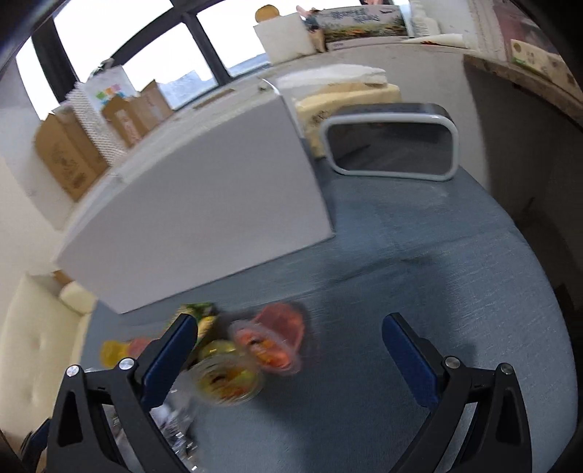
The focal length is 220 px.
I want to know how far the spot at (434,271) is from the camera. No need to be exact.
13cm
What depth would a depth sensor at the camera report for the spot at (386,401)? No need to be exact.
9cm
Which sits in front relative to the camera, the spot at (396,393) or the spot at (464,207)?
The spot at (396,393)
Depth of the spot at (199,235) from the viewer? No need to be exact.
16cm
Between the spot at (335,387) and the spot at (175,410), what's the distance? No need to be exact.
13cm
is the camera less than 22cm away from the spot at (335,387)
Yep
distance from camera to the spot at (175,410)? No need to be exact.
13cm
